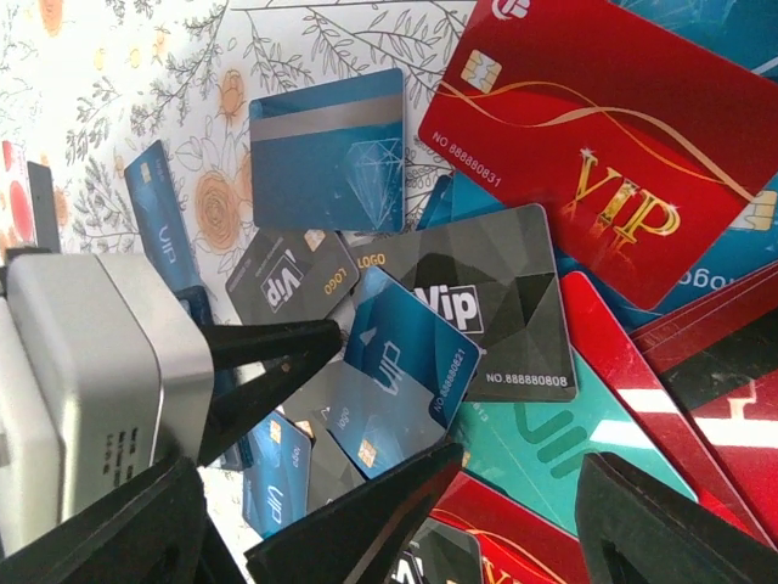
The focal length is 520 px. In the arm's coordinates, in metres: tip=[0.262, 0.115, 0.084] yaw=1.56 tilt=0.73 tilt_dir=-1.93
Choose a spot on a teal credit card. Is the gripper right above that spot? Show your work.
Teal credit card: at (528, 441)
Where the gripper would land: (554, 379)
Error right in the picture ≈ -0.009 m
Error up in the picture ≈ -0.023 m
Picture right, in the arm's axes = (cos(yaw), sin(yaw)) = (cos(1.56), sin(1.56)) = (0.011, 1.000)
Picture up, in the arm's axes = (-sin(yaw), cos(yaw)) = (-1.000, 0.011)
Move = error right × picture right + error up × picture up = -0.009 × (0.011, 1.000) + (-0.023) × (-1.000, 0.011) = (0.023, -0.009) m
New position = tip + move = (0.262, 0.115) + (0.023, -0.009) = (0.285, 0.106) m
Length of the move = √(0.023² + (-0.009)²) = 0.025 m
Lined up (within 0.02 m)? 0.025 ≥ 0.02, so no
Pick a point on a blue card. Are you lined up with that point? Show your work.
Blue card: at (327, 128)
Where the gripper would land: (554, 379)
Error right in the picture ≈ -0.095 m
Error up in the picture ≈ 0.075 m
Picture right, in the arm's axes = (cos(yaw), sin(yaw)) = (cos(1.56), sin(1.56)) = (0.011, 1.000)
Picture up, in the arm's axes = (-sin(yaw), cos(yaw)) = (-1.000, 0.011)
Move = error right × picture right + error up × picture up = -0.095 × (0.011, 1.000) + 0.075 × (-1.000, 0.011) = (-0.076, -0.094) m
New position = tip + move = (0.262, 0.115) + (-0.076, -0.094) = (0.186, 0.021) m
Length of the move = √((-0.076)² + (-0.094)²) = 0.121 m
Lined up (within 0.02 m)? 0.121 ≥ 0.02, so no
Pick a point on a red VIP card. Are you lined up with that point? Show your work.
Red VIP card: at (592, 116)
Where the gripper would land: (554, 379)
Error right in the picture ≈ 0.005 m
Error up in the picture ≈ 0.070 m
Picture right, in the arm's axes = (cos(yaw), sin(yaw)) = (cos(1.56), sin(1.56)) = (0.011, 1.000)
Picture up, in the arm's axes = (-sin(yaw), cos(yaw)) = (-1.000, 0.011)
Move = error right × picture right + error up × picture up = 0.005 × (0.011, 1.000) + 0.070 × (-1.000, 0.011) = (-0.070, 0.006) m
New position = tip + move = (0.262, 0.115) + (-0.070, 0.006) = (0.192, 0.121) m
Length of the move = √((-0.070)² + 0.006²) = 0.070 m
Lined up (within 0.02 m)? 0.070 ≥ 0.02, so no
